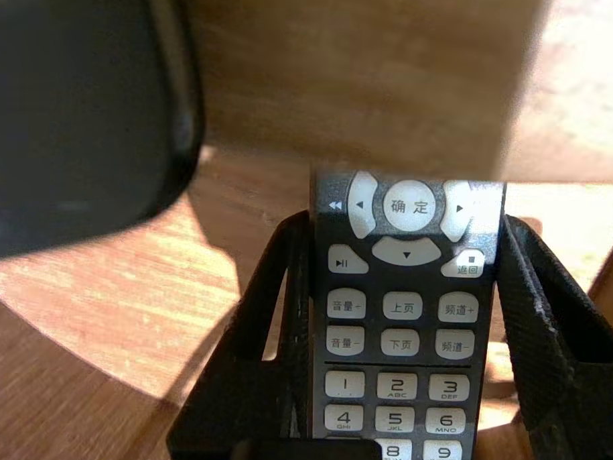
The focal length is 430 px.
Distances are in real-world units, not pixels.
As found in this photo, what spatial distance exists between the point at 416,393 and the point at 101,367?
161 mm

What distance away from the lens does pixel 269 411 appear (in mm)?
66

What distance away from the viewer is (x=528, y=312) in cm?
8.1

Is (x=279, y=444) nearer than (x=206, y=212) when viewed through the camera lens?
Yes

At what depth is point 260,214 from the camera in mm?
160

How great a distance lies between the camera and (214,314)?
0.186 m

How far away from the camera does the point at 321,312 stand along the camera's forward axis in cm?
10.5

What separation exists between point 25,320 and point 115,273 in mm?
56

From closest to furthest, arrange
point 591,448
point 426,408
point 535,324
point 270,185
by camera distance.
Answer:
point 591,448 → point 535,324 → point 426,408 → point 270,185

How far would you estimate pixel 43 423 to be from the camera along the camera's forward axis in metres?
0.182

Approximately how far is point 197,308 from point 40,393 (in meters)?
0.073

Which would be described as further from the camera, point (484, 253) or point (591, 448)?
point (484, 253)

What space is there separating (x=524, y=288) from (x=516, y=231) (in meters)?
0.019

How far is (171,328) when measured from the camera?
0.194 metres

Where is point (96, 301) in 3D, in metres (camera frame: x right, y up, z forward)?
(-0.090, -0.031, 0.195)

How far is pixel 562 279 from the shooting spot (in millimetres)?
84

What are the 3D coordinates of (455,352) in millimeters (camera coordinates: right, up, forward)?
(37, -30, 103)

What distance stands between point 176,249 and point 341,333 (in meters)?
0.093

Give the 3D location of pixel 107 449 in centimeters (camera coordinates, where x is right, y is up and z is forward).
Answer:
(-8.0, -8.9, 18.4)

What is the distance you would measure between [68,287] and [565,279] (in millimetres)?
191

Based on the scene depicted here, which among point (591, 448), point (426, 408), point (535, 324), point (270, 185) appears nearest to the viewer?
point (591, 448)

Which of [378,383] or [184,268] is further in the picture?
[184,268]

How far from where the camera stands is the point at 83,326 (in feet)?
0.664
